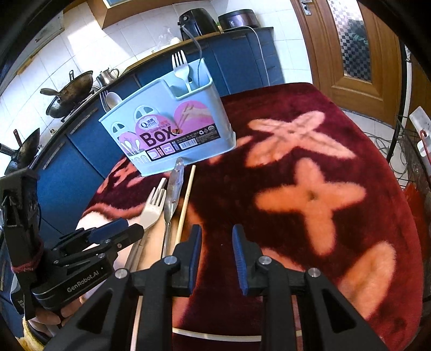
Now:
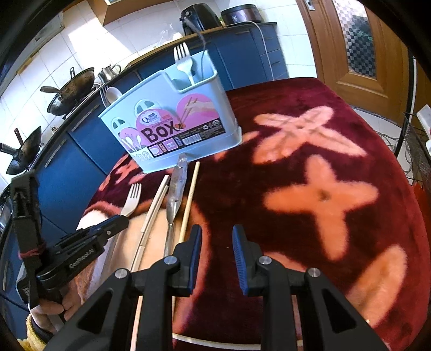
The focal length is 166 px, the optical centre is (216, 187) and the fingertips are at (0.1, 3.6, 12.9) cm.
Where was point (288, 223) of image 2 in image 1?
[279, 222]
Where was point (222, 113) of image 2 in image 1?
[217, 119]
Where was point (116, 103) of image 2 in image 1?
[116, 108]
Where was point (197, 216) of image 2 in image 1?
[193, 216]
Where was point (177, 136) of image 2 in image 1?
[174, 140]
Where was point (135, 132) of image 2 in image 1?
[134, 136]
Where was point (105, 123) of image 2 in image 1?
[105, 127]
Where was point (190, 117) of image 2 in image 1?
[186, 122]
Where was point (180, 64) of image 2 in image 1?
[178, 71]
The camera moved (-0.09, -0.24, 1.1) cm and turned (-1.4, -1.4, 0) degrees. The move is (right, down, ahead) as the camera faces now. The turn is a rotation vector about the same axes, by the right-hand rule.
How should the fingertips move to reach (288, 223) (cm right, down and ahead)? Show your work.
Match in image 1: (279, 222)
Lens distortion: small
With the camera's turn undone = (279, 222) rotated by (1.4, 1.4, 0) degrees = (283, 218)
Shift in x = 283 − 288 = -5 px, too small to triangulate
Estimated depth ≈ 12.6 cm
Right of the camera ≈ 6.0 cm
Down from the camera ≈ 3.0 cm
From the fingertips = (right, down, depth) − fingertips = (6.0, 3.0, 12.6) − (0.1, 3.6, 12.9) = (5.9, -0.6, -0.3) cm
Would the fingertips close on that exact spot? no
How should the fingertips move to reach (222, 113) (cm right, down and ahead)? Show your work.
Match in image 1: (217, 119)
Lens distortion: small
With the camera's turn undone = (217, 119) rotated by (1.4, 1.4, 0) degrees = (221, 114)
Shift in x = 221 − 222 = -1 px, too small to triangulate
Estimated depth ≈ 19.8 cm
Right of the camera ≈ 0.9 cm
Down from the camera ≈ -9.5 cm
From the fingertips = (right, down, depth) − fingertips = (0.9, -9.5, 19.8) − (0.1, 3.6, 12.9) = (0.8, -13.1, 6.9) cm
Would the fingertips close on that exact spot? no
